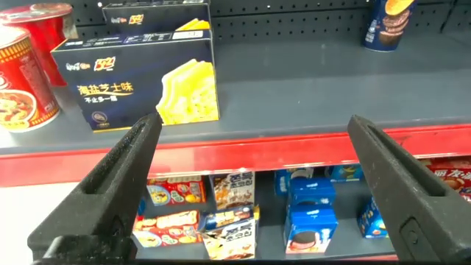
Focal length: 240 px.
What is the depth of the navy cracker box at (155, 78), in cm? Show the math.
Physical size: about 15.8 cm
Opposite edges: (68, 86), (214, 74)
Size in pixels = sqrt((214 - 68)^2 + (86 - 74)^2) = 146 px
Depth = focal length * physical size / size in pixels = 240 * 15.8 / 146 = 26.0 cm
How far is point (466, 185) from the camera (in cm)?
62.0
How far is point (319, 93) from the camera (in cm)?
34.8
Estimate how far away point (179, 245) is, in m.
0.590
